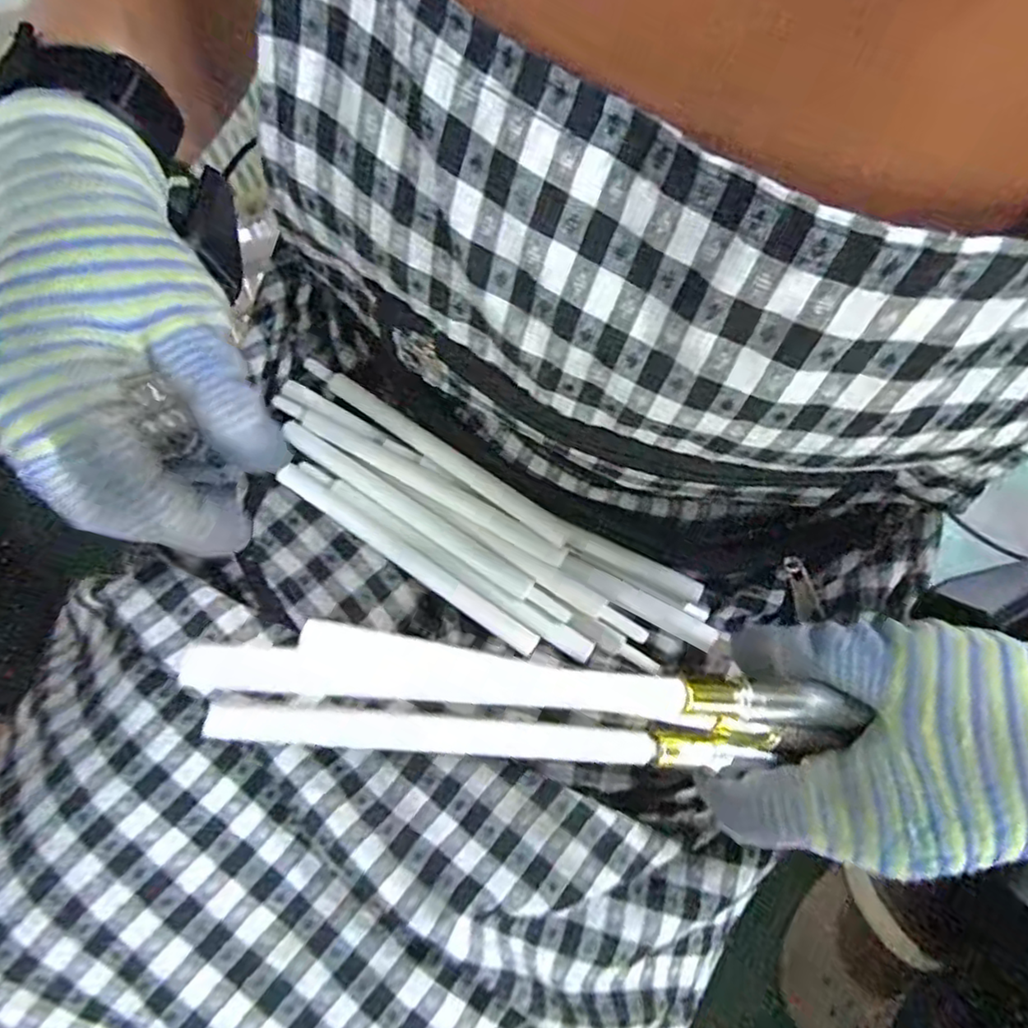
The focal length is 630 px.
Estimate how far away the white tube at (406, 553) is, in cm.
27.7
